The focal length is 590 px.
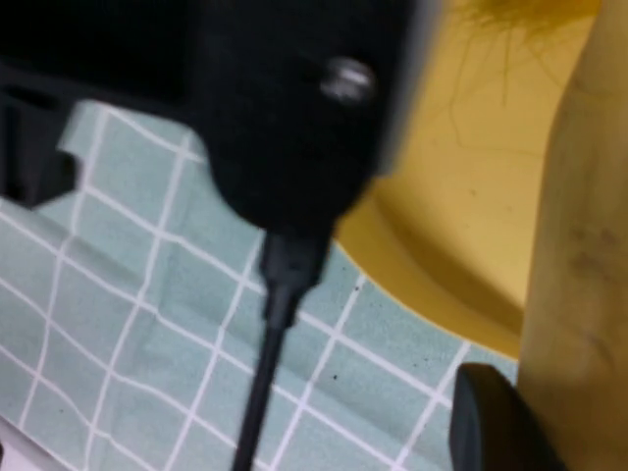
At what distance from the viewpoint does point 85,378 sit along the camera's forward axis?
1.048ft

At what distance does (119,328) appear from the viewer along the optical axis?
30.3 centimetres

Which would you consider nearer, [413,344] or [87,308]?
[413,344]

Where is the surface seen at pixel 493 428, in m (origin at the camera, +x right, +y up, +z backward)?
(0.027, -0.027, -0.089)

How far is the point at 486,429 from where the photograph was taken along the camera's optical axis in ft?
0.294

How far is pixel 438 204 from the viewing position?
226mm

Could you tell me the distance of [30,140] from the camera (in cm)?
13.6

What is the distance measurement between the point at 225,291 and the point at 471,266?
11.2 cm

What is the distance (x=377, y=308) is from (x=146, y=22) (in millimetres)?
169

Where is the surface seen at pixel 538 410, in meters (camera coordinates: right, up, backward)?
(0.037, -0.027, -0.099)

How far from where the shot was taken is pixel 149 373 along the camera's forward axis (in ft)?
0.986

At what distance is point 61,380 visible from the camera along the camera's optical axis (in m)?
0.327

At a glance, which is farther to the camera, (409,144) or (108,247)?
(108,247)

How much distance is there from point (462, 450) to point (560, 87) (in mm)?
142

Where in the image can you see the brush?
(579, 245)

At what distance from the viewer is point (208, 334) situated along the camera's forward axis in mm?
281

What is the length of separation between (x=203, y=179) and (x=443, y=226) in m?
0.108

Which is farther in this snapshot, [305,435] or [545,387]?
[305,435]
